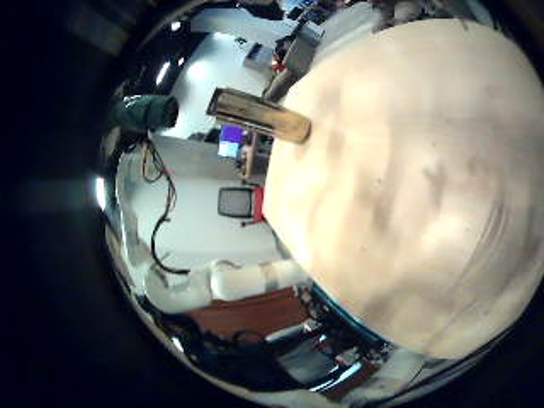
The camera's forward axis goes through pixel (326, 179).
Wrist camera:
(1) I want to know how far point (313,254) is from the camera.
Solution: 31.3 cm
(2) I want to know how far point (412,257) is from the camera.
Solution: 14.9 cm
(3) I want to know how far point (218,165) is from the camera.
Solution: 190.5 cm
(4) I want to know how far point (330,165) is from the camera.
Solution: 30.8 cm
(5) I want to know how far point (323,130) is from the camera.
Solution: 34.7 cm
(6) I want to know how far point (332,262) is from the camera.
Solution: 26.3 cm
